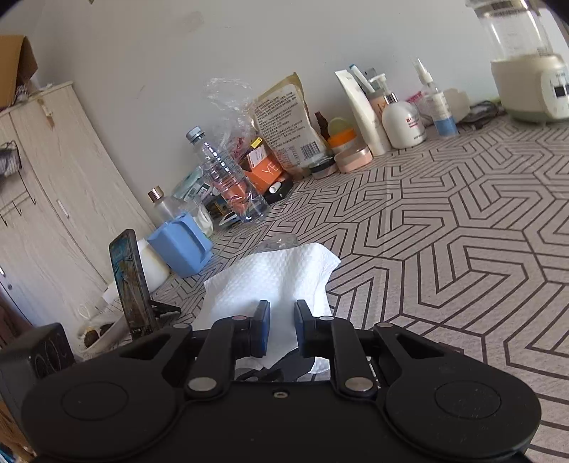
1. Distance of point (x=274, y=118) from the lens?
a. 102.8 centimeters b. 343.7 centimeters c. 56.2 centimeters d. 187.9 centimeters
c.
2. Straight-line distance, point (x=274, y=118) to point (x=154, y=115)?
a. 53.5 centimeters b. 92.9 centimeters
a.
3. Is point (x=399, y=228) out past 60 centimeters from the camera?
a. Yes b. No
b.
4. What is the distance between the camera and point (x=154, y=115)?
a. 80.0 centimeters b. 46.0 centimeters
a.
